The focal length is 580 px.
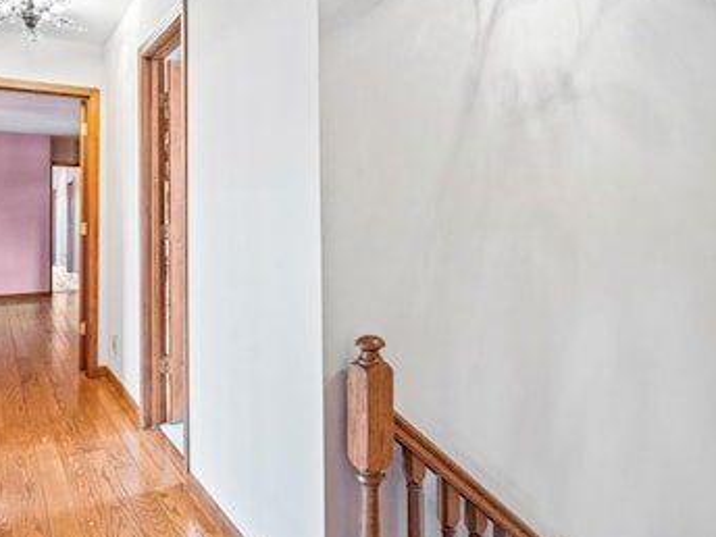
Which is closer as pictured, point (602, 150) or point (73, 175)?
point (602, 150)

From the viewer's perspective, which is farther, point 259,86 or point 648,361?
point 648,361

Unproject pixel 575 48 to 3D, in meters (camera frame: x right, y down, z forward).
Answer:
(0.78, -0.81, 2.20)

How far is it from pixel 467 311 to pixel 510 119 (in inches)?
26.1

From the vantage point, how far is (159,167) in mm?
3067

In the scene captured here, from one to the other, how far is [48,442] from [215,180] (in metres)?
1.79

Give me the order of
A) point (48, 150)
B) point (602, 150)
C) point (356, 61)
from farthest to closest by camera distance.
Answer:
point (48, 150), point (602, 150), point (356, 61)

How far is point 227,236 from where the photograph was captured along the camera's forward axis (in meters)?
2.12

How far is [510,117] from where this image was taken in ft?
6.58

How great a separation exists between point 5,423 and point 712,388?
358 cm

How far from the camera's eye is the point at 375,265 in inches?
66.5

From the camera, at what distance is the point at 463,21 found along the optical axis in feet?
6.09

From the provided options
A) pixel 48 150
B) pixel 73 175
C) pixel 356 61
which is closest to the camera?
pixel 356 61

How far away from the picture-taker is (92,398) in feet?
11.9

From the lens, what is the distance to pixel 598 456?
2353mm

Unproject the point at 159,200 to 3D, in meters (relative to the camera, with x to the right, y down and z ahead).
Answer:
(-1.11, -0.38, 3.09)

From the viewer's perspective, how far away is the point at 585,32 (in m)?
2.23

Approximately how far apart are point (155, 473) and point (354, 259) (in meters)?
1.69

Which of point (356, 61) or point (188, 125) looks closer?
point (356, 61)

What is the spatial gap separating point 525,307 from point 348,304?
2.39 ft

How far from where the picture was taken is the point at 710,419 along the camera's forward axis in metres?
2.83

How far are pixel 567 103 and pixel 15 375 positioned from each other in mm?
4009

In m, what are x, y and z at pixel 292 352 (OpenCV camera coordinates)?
(-0.20, 0.25, 1.74)
